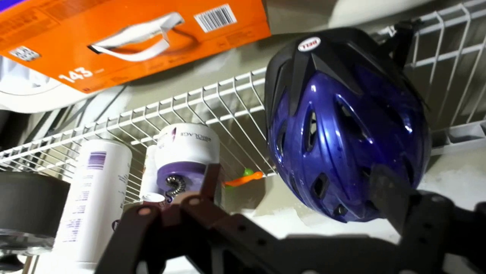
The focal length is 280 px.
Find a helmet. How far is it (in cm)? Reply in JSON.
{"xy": [337, 133], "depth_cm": 30.2}
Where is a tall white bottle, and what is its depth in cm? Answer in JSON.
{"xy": [94, 197], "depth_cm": 40.8}
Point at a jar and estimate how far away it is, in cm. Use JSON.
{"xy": [188, 146], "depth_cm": 41.2}
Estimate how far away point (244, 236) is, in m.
0.09
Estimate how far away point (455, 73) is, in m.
0.43
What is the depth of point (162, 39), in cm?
29.0
